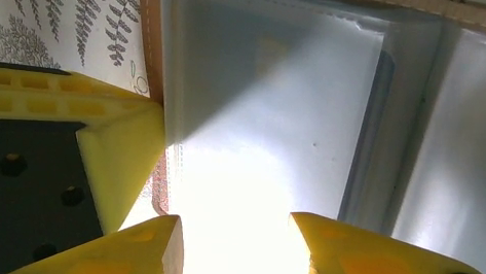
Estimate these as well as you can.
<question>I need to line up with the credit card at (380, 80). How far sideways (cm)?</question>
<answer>right: 2.9</answer>
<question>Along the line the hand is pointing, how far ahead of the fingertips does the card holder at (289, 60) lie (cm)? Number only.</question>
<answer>1.3</answer>
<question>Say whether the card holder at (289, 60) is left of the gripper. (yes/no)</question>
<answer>no</answer>
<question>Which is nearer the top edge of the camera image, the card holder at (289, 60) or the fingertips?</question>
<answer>the card holder at (289, 60)</answer>
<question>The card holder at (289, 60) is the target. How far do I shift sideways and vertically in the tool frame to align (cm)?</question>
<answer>right: 1.2, up: 3.8</answer>
